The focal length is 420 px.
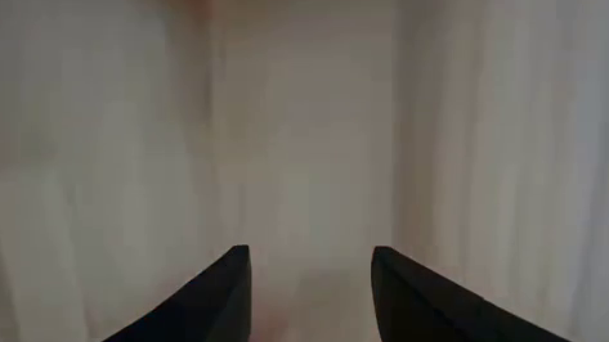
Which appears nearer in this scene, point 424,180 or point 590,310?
point 424,180

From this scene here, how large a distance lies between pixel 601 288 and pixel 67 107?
0.402 meters

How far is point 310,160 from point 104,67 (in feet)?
0.437

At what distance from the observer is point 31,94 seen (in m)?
0.225

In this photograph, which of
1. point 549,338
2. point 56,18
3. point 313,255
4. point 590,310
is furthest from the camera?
point 590,310

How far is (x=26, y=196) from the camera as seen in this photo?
235 mm

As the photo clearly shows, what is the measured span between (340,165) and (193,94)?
0.332 ft

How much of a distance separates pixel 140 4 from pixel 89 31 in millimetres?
32

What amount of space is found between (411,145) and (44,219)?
23.6cm

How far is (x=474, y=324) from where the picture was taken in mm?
66

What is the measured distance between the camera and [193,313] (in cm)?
6.6

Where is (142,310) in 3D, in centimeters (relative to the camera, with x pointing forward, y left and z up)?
(26.3, 10.8, -9.3)

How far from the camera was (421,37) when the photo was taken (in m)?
0.265

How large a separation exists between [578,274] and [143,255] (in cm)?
32.0

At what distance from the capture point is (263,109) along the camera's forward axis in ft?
0.831

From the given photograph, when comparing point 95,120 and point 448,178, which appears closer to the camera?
point 95,120

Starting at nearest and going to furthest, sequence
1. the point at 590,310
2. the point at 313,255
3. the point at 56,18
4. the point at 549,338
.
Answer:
the point at 549,338
the point at 56,18
the point at 313,255
the point at 590,310

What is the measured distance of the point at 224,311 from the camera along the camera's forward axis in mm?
69

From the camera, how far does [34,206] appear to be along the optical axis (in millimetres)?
237

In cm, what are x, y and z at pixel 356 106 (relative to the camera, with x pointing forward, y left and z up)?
(26.5, -3.1, 4.0)

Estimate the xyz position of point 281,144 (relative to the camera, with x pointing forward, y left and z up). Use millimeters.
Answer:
(260, 15, 16)

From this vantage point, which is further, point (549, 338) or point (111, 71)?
point (111, 71)

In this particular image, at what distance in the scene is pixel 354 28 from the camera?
0.838 ft
